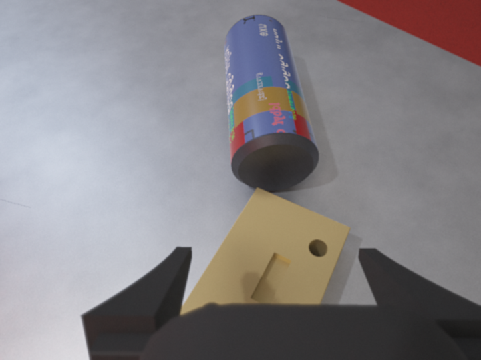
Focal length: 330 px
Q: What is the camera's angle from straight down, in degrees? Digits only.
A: 36
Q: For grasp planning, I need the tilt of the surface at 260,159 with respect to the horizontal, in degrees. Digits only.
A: 90
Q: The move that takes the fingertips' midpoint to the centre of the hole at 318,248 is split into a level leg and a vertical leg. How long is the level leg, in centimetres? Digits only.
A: 3.3
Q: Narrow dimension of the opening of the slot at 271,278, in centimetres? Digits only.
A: 1.0
